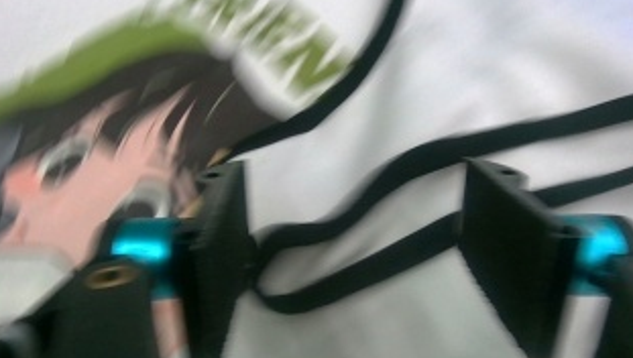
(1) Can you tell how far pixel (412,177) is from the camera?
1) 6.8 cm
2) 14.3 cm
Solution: 2)
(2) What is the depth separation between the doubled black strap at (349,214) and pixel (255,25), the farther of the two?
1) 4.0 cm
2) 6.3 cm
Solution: 2)
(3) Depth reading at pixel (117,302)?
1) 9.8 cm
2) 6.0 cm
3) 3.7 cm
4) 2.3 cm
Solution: 2)
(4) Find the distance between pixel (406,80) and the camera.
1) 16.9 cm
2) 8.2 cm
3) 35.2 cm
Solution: 1)
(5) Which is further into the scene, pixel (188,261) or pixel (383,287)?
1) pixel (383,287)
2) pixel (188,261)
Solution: 1)
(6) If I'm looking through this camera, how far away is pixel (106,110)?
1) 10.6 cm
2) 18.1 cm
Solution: 2)
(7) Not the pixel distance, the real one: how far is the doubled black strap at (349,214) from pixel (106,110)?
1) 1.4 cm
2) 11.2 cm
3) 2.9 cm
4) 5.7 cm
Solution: 2)
